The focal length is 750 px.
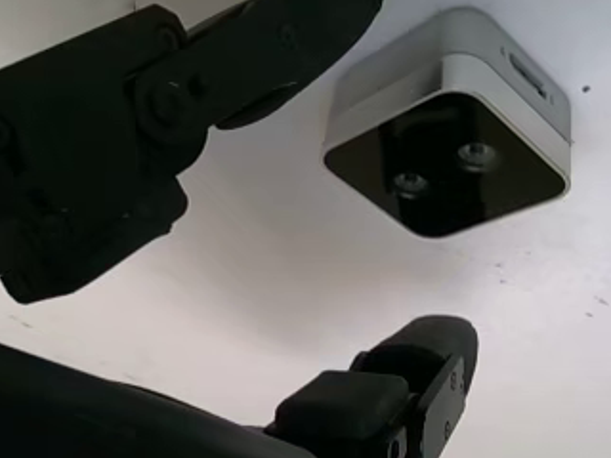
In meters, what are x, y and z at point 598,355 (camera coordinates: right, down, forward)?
(0.107, 0.047, 0.276)

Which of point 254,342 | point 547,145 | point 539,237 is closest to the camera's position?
point 547,145

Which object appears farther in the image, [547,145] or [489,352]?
[489,352]

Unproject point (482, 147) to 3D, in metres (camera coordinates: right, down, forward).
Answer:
(0.036, -0.017, 0.158)

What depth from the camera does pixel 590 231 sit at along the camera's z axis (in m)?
0.214

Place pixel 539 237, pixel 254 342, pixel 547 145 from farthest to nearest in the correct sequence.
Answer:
1. pixel 254 342
2. pixel 539 237
3. pixel 547 145

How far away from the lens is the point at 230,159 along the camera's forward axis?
0.220 meters

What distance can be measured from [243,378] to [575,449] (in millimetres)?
166

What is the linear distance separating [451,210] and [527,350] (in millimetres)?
128

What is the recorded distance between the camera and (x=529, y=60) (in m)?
0.166

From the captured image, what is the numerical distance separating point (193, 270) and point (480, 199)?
14.2 cm

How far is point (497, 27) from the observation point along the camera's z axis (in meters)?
0.160

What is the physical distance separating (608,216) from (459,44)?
0.082 m

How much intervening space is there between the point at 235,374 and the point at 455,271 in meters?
0.161

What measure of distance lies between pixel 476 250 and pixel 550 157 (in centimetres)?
8.0

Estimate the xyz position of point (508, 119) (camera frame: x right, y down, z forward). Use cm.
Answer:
(4.0, -2.2, 15.1)

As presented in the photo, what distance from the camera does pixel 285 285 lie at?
279 mm

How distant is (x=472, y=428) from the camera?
1.231 ft

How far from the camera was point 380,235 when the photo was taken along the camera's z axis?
0.237 m

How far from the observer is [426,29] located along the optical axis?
16.2cm

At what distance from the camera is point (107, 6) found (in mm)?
180

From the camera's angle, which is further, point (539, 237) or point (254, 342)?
point (254, 342)
